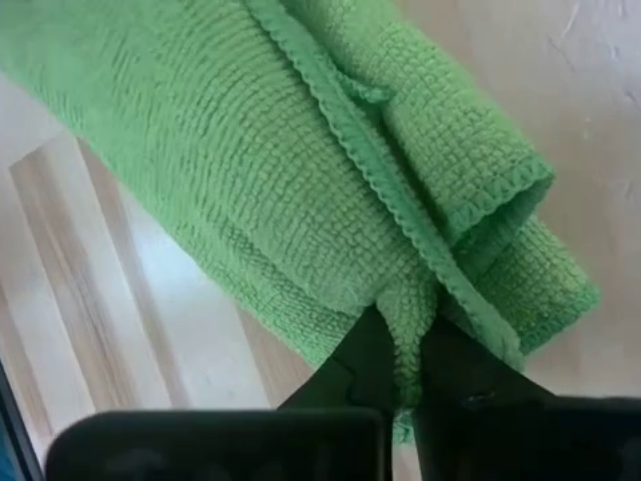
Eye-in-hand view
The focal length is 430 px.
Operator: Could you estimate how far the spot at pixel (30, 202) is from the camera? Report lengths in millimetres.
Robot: approximately 170 millimetres
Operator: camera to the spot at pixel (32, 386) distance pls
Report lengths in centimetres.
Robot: approximately 18.6 centimetres
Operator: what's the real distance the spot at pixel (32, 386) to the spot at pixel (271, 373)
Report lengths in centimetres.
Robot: approximately 11.9 centimetres
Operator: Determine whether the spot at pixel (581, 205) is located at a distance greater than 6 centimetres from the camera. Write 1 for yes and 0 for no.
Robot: 1
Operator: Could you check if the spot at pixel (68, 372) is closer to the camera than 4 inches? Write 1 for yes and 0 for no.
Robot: 0
